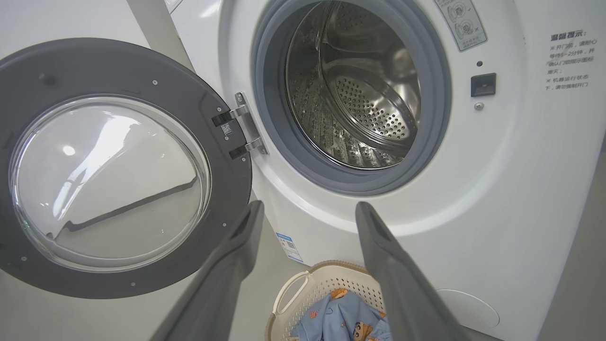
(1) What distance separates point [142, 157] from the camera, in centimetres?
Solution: roughly 39.4 centimetres
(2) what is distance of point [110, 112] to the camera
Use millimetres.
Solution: roughly 359 millimetres
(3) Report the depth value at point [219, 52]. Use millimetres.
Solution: roughly 414 millimetres
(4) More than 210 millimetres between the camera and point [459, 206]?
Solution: yes
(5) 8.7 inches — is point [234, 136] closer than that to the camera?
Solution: no
